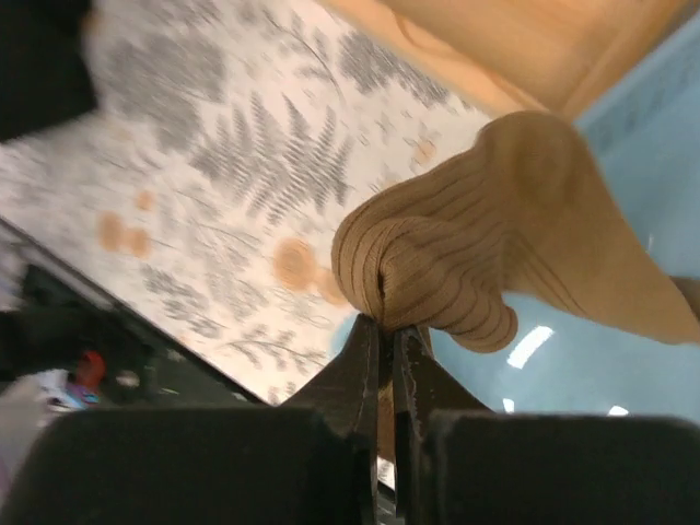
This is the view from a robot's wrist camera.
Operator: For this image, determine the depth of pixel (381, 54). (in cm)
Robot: 32.9
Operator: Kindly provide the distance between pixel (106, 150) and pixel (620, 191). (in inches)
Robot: 17.6
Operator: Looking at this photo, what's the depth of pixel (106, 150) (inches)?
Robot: 18.6
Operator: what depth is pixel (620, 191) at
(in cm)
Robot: 25.6
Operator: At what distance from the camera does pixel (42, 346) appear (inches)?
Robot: 17.1
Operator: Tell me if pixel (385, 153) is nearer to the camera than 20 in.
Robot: yep
